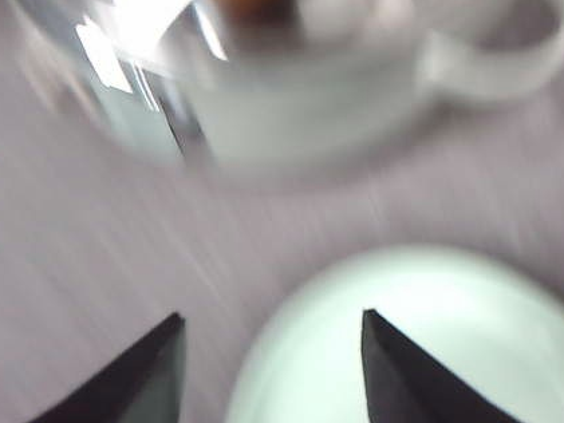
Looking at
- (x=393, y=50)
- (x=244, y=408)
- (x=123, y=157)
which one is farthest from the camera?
(x=123, y=157)

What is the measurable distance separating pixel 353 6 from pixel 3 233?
234mm

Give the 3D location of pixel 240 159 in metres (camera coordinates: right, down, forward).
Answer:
(-0.020, -0.025, 0.289)

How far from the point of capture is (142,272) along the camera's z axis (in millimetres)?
335

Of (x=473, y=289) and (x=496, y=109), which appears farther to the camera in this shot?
(x=496, y=109)

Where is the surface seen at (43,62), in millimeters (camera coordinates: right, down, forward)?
(-102, -64, 255)

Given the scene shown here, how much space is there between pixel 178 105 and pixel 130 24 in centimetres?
3.6

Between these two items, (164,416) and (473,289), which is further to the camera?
(473,289)

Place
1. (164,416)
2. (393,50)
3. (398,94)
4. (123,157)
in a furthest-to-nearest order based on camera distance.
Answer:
(123,157)
(398,94)
(393,50)
(164,416)

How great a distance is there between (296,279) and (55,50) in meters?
0.170

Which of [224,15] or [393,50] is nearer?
[393,50]

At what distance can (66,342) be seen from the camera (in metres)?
0.326

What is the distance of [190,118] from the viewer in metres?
0.251

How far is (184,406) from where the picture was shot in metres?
0.319

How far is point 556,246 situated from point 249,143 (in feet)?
0.621

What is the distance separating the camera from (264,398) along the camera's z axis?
0.307m

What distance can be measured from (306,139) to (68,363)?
175 mm

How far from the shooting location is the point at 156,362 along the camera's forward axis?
10.2 centimetres

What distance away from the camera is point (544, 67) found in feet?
0.774

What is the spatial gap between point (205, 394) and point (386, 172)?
0.518 feet

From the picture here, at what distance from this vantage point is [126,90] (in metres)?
0.245

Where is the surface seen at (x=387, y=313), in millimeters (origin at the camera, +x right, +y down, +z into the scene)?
(56, 54, 323)

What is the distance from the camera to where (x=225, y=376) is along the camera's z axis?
12.68 inches
